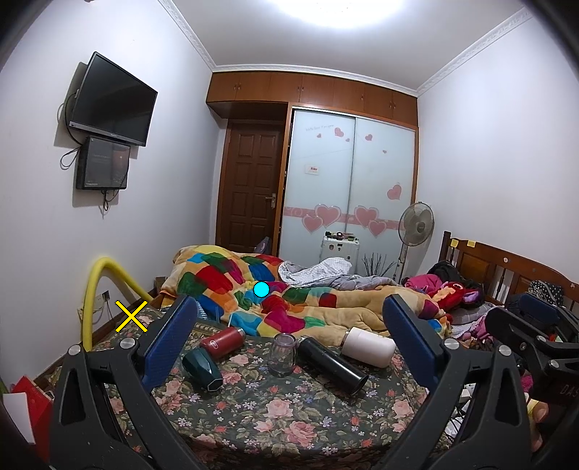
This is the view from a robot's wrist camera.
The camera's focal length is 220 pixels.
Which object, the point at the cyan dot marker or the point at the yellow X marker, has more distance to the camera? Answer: The point at the cyan dot marker.
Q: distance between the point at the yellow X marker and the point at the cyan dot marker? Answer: 65.9 centimeters.
